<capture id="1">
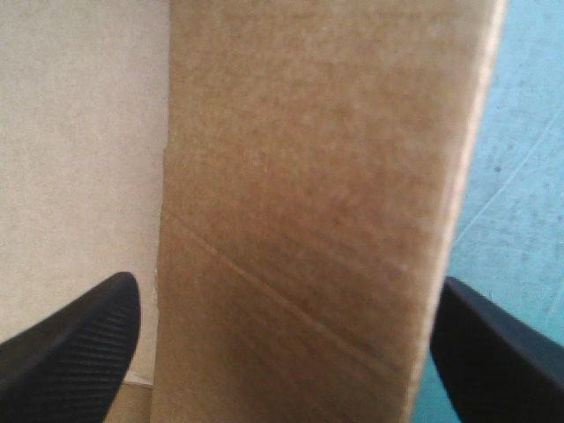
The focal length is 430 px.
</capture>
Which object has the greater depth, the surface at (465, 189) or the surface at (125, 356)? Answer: the surface at (465, 189)
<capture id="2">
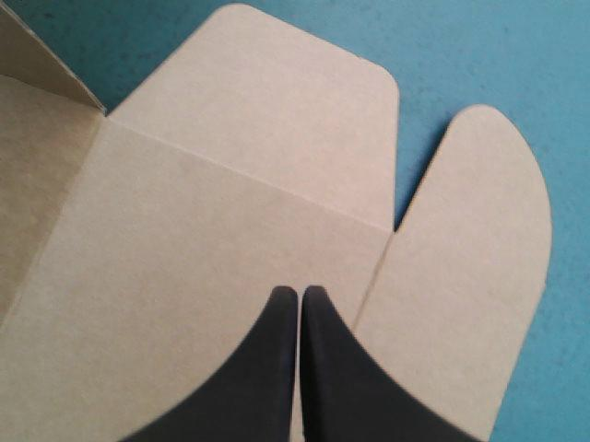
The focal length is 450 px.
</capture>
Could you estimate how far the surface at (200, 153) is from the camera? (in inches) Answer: 10.9 inches
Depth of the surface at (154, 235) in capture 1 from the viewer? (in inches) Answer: 7.7 inches
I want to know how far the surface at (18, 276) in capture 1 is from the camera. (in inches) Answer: 8.1 inches
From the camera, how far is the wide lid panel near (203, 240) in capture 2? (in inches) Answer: 10.8 inches
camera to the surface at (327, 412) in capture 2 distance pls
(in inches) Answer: 2.6 inches
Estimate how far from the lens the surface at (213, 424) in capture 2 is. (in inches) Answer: 2.4 inches
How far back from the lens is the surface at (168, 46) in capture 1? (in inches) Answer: 7.1 inches
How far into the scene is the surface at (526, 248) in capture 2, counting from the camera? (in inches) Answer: 11.5 inches
